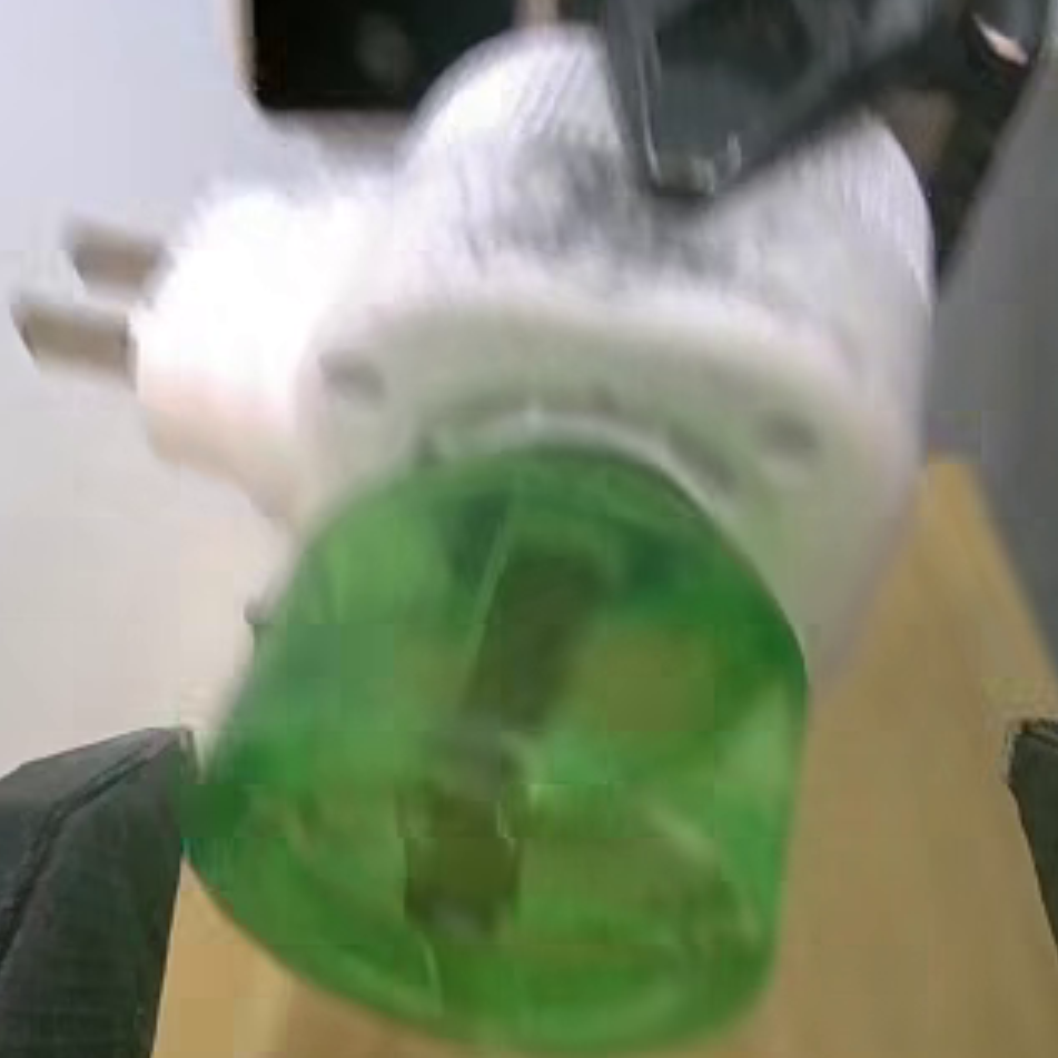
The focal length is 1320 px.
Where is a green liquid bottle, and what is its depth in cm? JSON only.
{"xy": [495, 792], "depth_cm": 8.6}
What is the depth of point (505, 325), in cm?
10.2
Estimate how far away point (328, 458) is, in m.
0.110
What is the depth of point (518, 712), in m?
0.087
